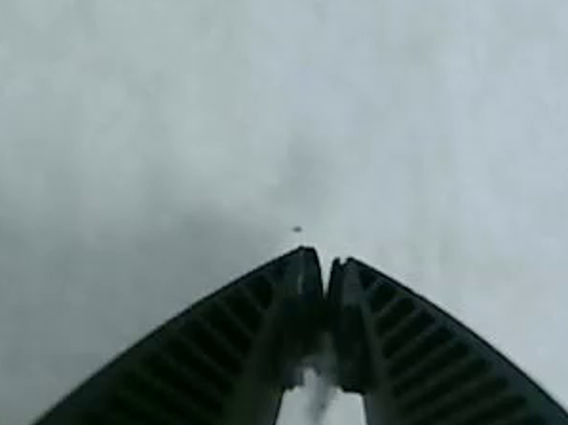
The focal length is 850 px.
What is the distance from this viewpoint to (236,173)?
0.513ft

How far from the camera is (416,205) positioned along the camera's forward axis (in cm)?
16.2

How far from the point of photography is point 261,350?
109 millimetres

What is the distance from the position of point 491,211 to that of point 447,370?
0.067 meters

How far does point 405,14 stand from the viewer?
160mm

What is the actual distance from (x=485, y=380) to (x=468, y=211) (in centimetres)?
6.6

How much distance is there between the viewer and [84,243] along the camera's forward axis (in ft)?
0.500

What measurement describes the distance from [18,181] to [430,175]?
0.074 metres

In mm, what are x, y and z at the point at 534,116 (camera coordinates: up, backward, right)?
(19, -163, 49)

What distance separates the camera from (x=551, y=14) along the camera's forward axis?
16.5cm

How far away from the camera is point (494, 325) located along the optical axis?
165mm

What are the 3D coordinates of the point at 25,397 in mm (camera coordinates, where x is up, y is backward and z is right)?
(-31, -152, -43)

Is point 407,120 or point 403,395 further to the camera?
point 407,120

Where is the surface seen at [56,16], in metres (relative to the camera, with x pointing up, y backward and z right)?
(0.034, -0.151, -0.039)

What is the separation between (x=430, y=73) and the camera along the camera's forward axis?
16.0 cm

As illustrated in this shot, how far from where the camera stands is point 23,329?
0.151 metres

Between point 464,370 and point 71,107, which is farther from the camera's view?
point 71,107

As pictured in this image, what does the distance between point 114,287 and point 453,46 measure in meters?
0.076

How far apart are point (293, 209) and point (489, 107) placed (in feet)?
0.140

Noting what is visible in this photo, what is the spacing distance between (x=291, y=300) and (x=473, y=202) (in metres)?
0.058
